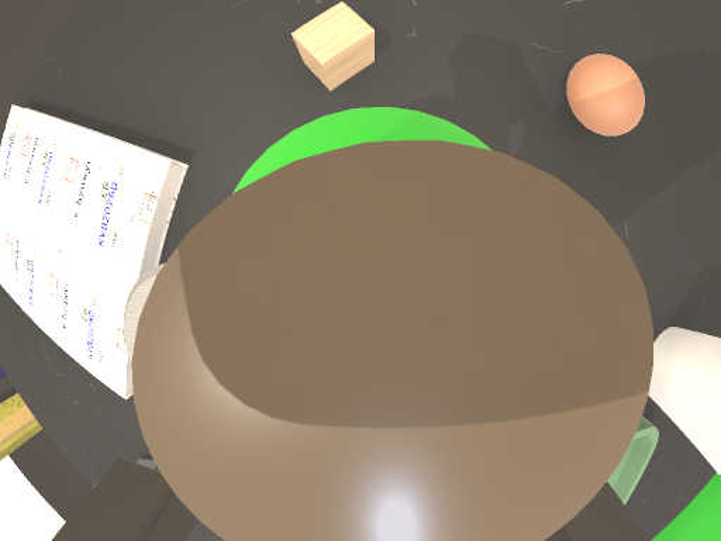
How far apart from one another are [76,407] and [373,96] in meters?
0.331

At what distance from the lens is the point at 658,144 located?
131 millimetres

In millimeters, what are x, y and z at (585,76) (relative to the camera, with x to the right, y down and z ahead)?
(106, -91, 102)

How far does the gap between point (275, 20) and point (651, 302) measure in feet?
0.954

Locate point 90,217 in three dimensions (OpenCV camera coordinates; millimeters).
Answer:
(-155, -30, 133)

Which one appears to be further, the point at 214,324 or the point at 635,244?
the point at 635,244

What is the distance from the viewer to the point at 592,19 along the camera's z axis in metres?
0.119

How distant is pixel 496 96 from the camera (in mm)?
134

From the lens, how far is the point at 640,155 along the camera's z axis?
134 millimetres

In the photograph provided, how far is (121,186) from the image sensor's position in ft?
0.426

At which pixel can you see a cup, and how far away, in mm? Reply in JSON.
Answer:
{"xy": [683, 385], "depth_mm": 111}

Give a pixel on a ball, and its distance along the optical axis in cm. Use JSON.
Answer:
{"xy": [606, 95], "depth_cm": 9.7}

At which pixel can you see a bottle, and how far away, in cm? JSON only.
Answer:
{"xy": [393, 343], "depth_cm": 1.2}

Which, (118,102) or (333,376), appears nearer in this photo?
(333,376)

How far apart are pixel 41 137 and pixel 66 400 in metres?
0.221

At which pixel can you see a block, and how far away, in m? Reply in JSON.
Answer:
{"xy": [335, 44], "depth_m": 0.105}

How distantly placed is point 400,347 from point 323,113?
151 mm

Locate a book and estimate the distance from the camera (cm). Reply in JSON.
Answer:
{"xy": [80, 233], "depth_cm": 13.5}

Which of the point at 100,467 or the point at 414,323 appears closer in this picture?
the point at 414,323

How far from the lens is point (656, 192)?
137mm

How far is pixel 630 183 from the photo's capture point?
0.137 metres

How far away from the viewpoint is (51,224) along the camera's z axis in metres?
0.135
